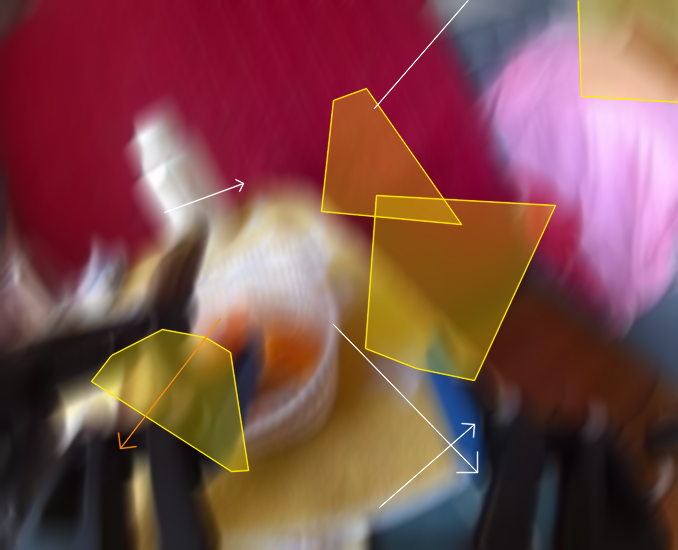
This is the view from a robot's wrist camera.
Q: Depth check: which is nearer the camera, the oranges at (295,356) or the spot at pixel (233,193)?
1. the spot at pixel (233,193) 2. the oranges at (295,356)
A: 2
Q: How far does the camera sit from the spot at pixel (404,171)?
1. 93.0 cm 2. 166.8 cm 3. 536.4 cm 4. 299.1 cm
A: 1
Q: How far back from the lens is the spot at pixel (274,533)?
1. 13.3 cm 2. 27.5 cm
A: 1
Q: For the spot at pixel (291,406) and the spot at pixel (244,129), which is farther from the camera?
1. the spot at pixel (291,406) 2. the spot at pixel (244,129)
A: 2
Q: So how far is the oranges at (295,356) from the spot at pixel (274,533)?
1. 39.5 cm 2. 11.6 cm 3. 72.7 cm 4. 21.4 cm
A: 2
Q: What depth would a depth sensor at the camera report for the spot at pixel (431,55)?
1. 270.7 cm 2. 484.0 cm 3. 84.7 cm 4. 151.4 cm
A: 3
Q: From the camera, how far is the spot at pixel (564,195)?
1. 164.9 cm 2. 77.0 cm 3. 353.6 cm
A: 2
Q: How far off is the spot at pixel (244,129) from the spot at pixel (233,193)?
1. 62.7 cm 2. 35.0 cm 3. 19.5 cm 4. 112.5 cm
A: 3
